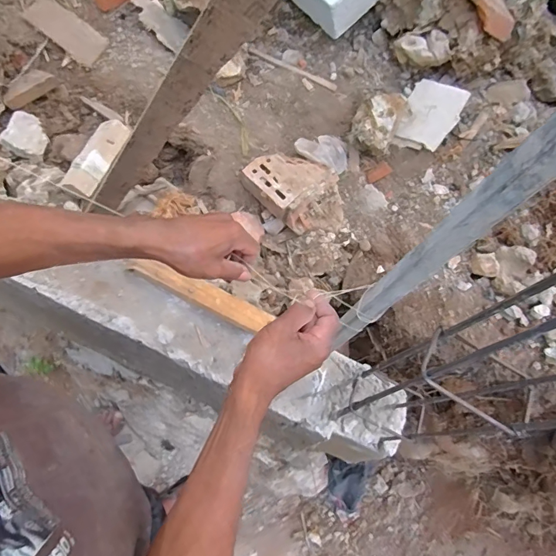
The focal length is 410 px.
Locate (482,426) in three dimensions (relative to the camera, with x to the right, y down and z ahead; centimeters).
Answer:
(47.7, 34.7, 96.8)

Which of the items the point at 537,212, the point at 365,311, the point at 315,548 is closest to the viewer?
the point at 365,311

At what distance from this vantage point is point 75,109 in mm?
841

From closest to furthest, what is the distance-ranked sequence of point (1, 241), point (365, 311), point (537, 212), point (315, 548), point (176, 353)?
point (1, 241), point (365, 311), point (176, 353), point (537, 212), point (315, 548)

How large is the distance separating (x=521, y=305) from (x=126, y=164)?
0.70m

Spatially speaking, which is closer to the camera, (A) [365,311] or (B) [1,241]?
(B) [1,241]

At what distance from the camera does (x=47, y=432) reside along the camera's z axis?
34.5 centimetres

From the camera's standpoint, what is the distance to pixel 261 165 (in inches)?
30.66

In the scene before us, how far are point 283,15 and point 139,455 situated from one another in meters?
1.26

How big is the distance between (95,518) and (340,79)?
882 millimetres

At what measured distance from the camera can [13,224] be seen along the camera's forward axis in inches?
14.76

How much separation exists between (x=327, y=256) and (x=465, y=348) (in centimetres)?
30.1

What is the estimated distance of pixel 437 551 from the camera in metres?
1.24

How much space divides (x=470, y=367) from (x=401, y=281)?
45.4cm

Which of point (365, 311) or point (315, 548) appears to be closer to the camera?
point (365, 311)

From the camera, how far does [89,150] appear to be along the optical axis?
780mm

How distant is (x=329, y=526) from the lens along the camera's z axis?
48.40 inches

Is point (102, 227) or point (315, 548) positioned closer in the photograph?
point (102, 227)

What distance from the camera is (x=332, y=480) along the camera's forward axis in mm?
918

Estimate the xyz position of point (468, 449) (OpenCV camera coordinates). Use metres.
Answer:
(0.465, 0.418, 1.011)

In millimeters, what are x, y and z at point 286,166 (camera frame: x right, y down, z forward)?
(15, -214, 784)

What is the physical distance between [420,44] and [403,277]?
0.66 metres

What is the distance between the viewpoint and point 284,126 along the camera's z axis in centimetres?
86.3
